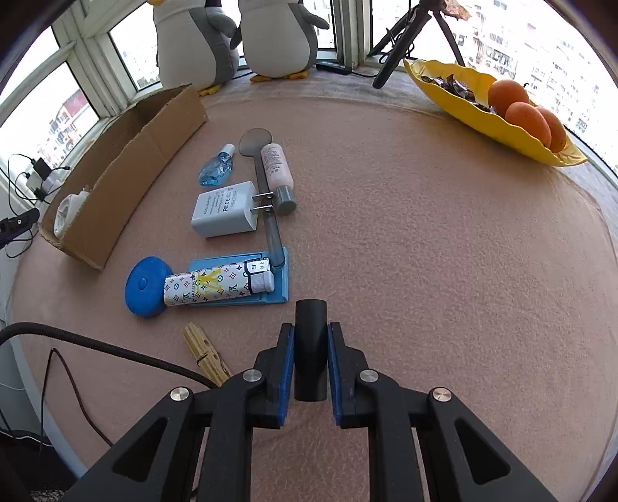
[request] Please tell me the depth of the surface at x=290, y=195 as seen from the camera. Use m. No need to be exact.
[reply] Its depth is about 0.17 m.
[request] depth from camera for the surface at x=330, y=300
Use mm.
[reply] That's 147 mm.
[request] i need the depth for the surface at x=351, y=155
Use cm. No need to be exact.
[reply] 20 cm, roughly.
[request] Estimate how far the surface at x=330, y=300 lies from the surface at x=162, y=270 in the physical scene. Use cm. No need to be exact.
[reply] It comes to 13 cm.
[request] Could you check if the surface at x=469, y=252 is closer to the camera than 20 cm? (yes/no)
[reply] yes
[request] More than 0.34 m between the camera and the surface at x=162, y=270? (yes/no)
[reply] no
